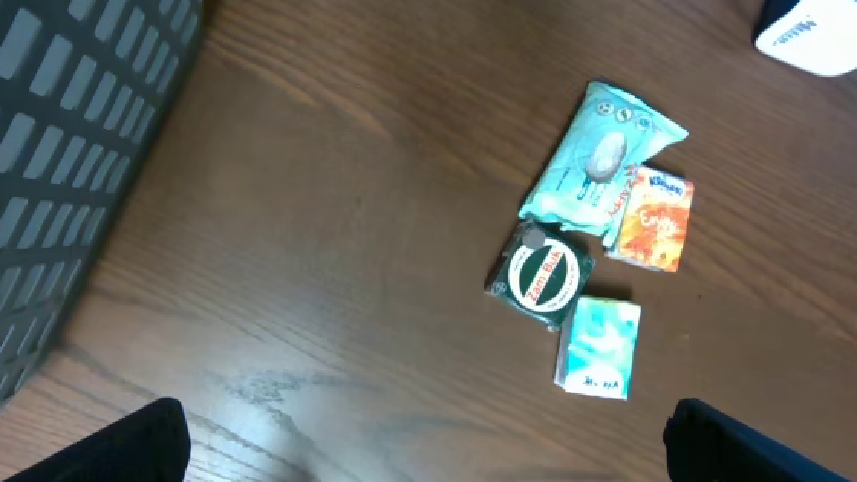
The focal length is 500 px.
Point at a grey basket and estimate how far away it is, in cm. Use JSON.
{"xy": [63, 52], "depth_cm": 21.3}
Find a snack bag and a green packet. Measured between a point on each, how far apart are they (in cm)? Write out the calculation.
Snack bag: pixel (649, 245), depth ≈ 38.1 cm
Green packet: pixel (539, 274), depth ≈ 37.7 cm
Gap in the image plane ≈ 8.9 cm
Depth gap = 38.1 − 37.7 = 0.4 cm
Total distance = √(gap in the image plane² + depth gap²) = √(8.9² + 0.4²) = 8.9 cm
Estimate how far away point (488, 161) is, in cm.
39.9
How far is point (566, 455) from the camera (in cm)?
40.4
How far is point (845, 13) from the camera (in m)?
0.371
